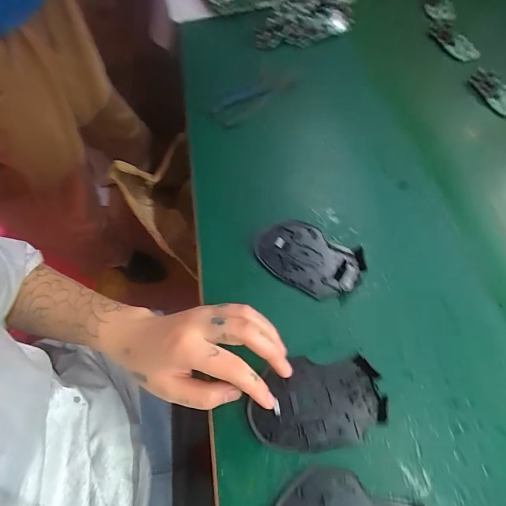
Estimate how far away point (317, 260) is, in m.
0.344
